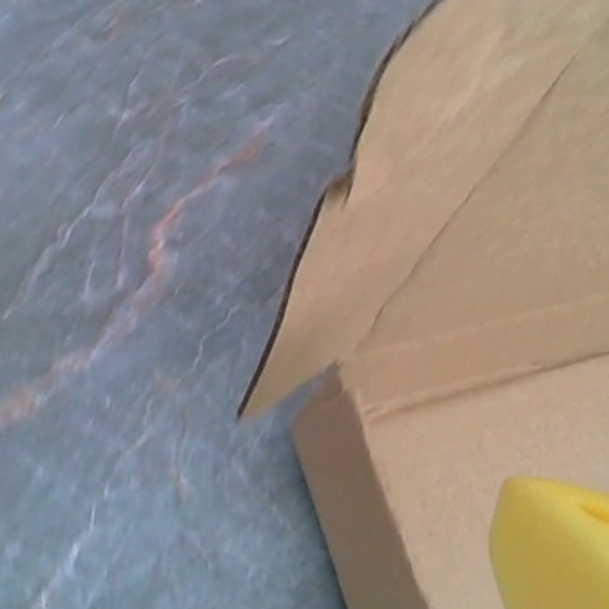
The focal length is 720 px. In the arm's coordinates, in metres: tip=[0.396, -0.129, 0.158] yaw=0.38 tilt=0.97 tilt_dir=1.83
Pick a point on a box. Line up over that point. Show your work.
Box: pixel (541, 285)
Going straight down, the gripper lands at: (134, 588)
Gap right in the image ≈ 0.103 m
Gap up in the image ≈ 0.071 m
Image right, in the arm's axes = (cos(yaw), sin(yaw)) = (cos(0.38), sin(0.38)) = (0.929, 0.371)
Image up, in the arm's axes = (-sin(yaw), cos(yaw)) = (-0.371, 0.929)
Move = gap right × image right + gap up × image up = 0.103 × (0.929, 0.371) + 0.071 × (-0.371, 0.929) = (0.069, 0.104) m
Target = tip + move = (0.396, -0.129) + (0.069, 0.104) = (0.465, -0.025) m
Distance to move = √(0.069² + 0.104²) = 0.125 m
Lined up before moving (within 0.02 m)? 0.125 ≥ 0.02, so no
